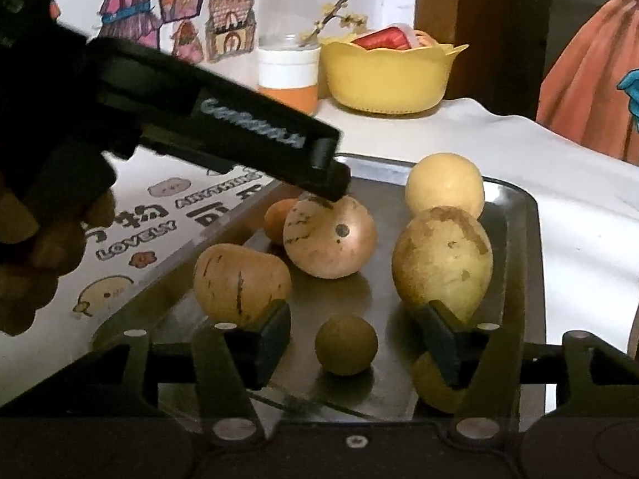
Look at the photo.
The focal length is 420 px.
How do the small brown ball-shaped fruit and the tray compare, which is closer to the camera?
small brown ball-shaped fruit

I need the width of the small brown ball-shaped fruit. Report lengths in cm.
2.7

